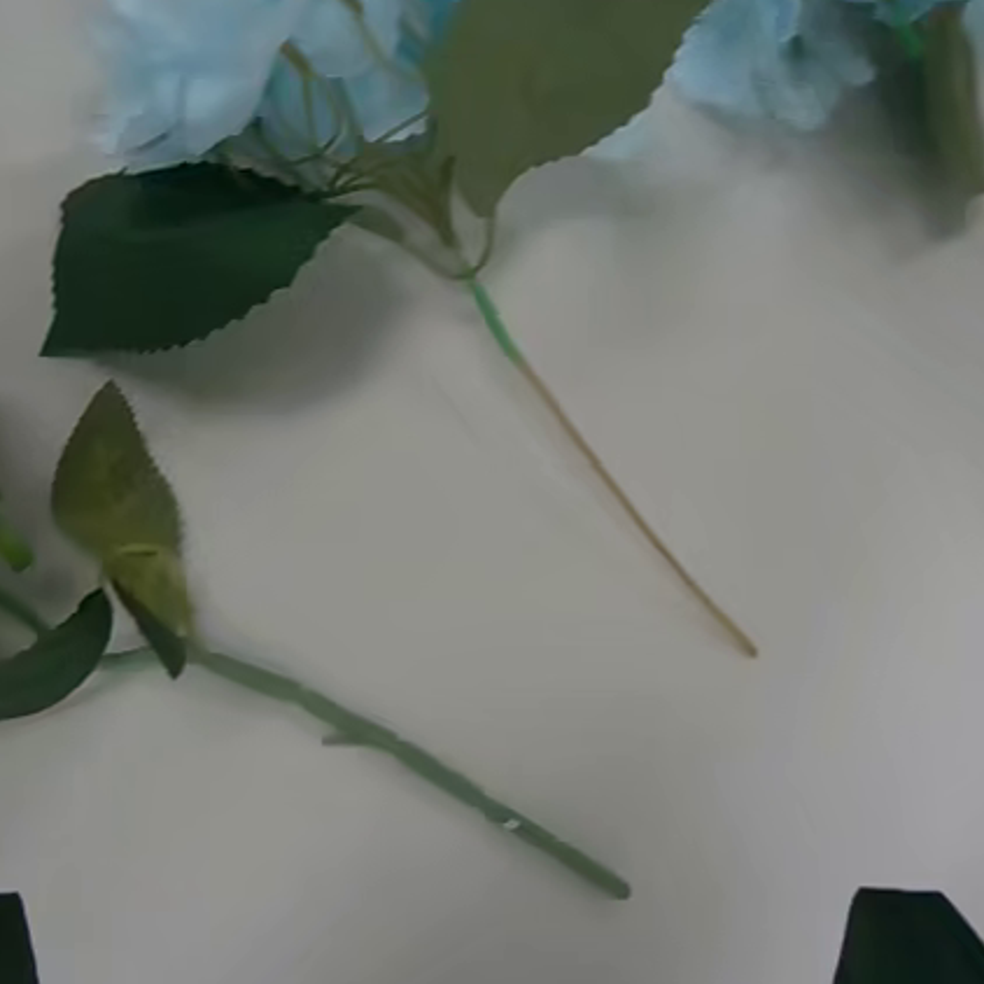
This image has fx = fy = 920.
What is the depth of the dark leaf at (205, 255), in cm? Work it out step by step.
True size ≈ 7.3 cm
Edge pixels: (55, 263), (313, 250)
Size in pixels = √((313 - 55)² + (263 - 250)²) = 258 px
Distance from the camera = focal length × true size / size in pixels = 920 × 7.3 / 258 = 26.0 cm
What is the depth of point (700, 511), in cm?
34.0
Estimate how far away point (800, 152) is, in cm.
38.9
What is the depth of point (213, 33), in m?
0.239
